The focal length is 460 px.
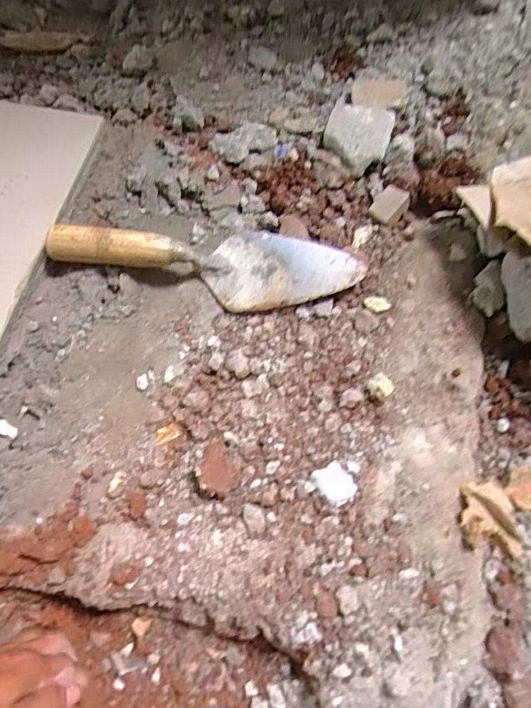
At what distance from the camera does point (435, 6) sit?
61.5cm

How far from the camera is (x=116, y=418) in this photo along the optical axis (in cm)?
41.2

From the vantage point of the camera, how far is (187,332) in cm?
46.4

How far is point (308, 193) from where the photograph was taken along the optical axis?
514 mm

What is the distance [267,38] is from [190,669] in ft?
2.40

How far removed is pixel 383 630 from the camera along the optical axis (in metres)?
0.36

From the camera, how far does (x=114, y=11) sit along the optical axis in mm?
619

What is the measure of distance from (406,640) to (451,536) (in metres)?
0.09

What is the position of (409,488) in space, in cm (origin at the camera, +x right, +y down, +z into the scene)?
(12.6, 11.8, 39.7)

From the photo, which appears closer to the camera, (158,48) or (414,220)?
(414,220)

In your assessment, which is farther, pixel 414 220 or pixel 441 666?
pixel 414 220

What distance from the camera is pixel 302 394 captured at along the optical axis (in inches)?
17.21

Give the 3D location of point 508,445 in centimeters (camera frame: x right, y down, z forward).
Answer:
(23.5, 8.9, 44.1)

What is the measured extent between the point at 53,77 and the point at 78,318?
0.39 meters

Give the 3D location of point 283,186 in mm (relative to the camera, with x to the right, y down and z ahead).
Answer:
(20, -188, 511)

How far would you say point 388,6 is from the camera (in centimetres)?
62.5

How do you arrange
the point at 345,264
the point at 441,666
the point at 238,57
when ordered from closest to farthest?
the point at 441,666, the point at 345,264, the point at 238,57

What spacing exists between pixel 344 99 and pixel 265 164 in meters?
0.14

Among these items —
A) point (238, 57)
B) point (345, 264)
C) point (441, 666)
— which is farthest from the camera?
point (238, 57)

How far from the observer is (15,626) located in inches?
15.99

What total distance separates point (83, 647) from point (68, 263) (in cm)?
35.5

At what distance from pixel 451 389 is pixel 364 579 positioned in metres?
0.19

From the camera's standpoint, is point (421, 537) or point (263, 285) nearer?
point (421, 537)
